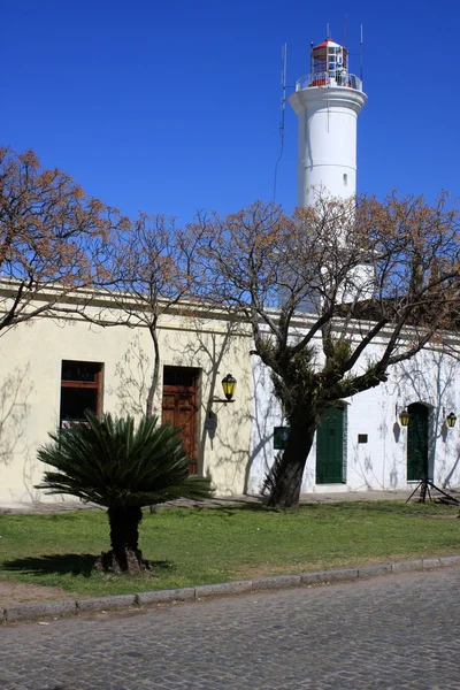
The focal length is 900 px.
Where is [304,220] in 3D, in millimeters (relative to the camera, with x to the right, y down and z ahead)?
(1516, -2549, 18297)

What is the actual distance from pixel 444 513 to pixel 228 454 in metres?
5.14

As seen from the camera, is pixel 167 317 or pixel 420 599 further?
pixel 167 317

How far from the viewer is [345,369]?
57.5ft

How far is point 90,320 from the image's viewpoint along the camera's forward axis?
16.5 m

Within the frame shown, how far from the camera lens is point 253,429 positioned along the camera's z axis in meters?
21.4

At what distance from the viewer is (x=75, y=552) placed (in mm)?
11938

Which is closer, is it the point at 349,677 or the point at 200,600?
the point at 349,677

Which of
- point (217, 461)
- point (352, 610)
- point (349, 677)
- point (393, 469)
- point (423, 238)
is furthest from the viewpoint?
point (393, 469)

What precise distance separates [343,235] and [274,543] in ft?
22.5

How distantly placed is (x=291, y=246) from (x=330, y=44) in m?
21.0

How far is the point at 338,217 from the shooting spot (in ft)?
57.2

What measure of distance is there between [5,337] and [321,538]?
7398 millimetres

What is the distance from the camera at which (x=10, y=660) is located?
6645 mm

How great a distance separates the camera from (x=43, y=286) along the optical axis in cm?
1487

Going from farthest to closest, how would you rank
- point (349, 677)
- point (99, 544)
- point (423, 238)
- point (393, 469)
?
1. point (393, 469)
2. point (423, 238)
3. point (99, 544)
4. point (349, 677)

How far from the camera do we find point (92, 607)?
340 inches

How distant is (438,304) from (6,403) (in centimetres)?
884

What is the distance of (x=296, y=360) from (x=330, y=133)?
19030mm

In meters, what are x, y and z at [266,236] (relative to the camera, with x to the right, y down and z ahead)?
(0.72, -2.17, 17.86)

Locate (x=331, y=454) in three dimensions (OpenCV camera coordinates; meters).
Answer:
(2.62, 2.83, 23.09)

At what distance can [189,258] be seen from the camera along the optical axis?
1889 cm
